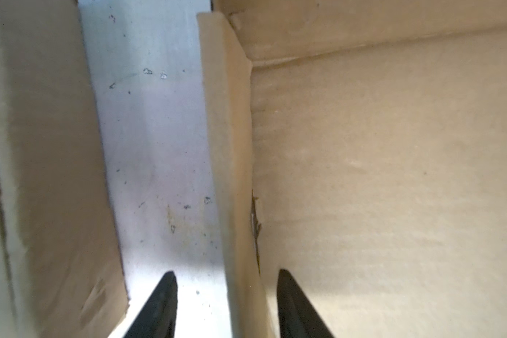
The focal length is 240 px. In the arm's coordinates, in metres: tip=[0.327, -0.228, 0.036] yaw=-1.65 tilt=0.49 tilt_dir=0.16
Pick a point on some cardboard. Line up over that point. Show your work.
Cardboard: at (2, 258)
Spot straight below the gripper: (228, 249)
Offset right in the picture ≈ -0.073 m
Offset up in the picture ≈ 0.013 m, after correcting for the viewing angle (in raw pixels, the point is below the landing spot)
Picture right, in the arm's axes = (cos(yaw), sin(yaw)) = (cos(-1.65), sin(-1.65)) = (-0.079, -0.997)
Picture up, in the arm's axes = (-sin(yaw), cos(yaw)) = (0.997, -0.079)
Move = offset right * picture right + offset up * picture up = -0.073 * (-0.079, -0.997) + 0.013 * (0.997, -0.079) = (0.019, 0.072) m
Target = tip + move = (0.327, -0.228) + (0.019, 0.072) = (0.346, -0.156) m
Length of the move = sqrt(0.019^2 + 0.072^2) = 0.074 m
Lined up before the move (within 0.02 m)? 0.074 >= 0.02, so no
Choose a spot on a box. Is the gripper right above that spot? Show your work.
Box: at (397, 157)
Spot straight below the gripper: (228, 249)
Offset right in the picture ≈ 0.078 m
Offset up in the picture ≈ 0.043 m
Picture right, in the arm's axes = (cos(yaw), sin(yaw)) = (cos(-1.65), sin(-1.65)) = (-0.079, -0.997)
Picture up, in the arm's axes = (-sin(yaw), cos(yaw)) = (0.997, -0.079)
Move = offset right * picture right + offset up * picture up = 0.078 * (-0.079, -0.997) + 0.043 * (0.997, -0.079) = (0.037, -0.081) m
Target = tip + move = (0.327, -0.228) + (0.037, -0.081) = (0.364, -0.309) m
Length of the move = sqrt(0.037^2 + (-0.081)^2) = 0.089 m
Lined up (within 0.02 m)? 0.089 >= 0.02, so no
